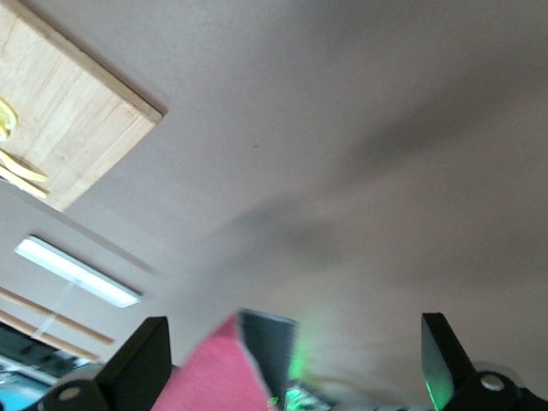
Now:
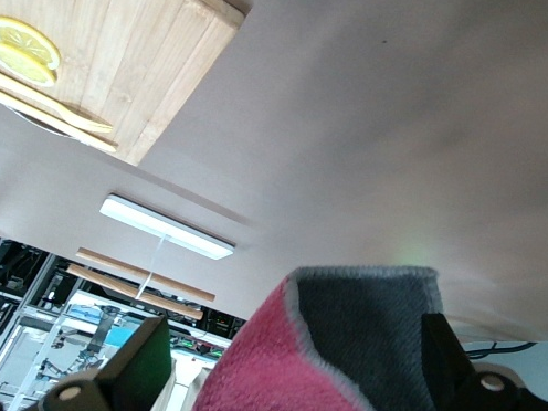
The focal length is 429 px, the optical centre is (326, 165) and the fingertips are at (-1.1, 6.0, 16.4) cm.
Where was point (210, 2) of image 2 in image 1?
[139, 105]
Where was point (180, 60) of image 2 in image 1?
[112, 137]
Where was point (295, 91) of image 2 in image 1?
[198, 170]
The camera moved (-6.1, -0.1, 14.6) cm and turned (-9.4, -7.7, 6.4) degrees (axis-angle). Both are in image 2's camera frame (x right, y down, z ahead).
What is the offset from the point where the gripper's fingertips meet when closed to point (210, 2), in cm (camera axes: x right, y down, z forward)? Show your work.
In image 1: (139, 105)
Lens distortion: small
With the camera's turn undone = (139, 105) rotated by (9.4, 7.7, -6.4) degrees = (190, 54)
Disparity in y = 54 - 2 = 52 px
Pixels from centre = 54 - 165 = -111 px
Depth = (focal length * move down - pixels from centre * move ahead) / disparity = (429 * (-0.1) - (-111) * 14.6) / 52 = (-42.9 - (-1620.6)) / 52 = 1577.7 / 52 = 30.3 cm
Right of the camera = (x - centre x) * depth / focal length = (210 - 326) * 30.3 / 429 = -8.2 cm
Down from the camera = (y - centre y) * depth / focal length = (2 - 165) * 30.3 / 429 = -11.5 cm
From the fingertips = (right, down, depth) - fingertips = (-8.2, -11.5, 30.3) - (-1.1, 6.0, 16.4) = (-7.1, -17.5, 13.9) cm
Would closing now pinch that exact spot? no
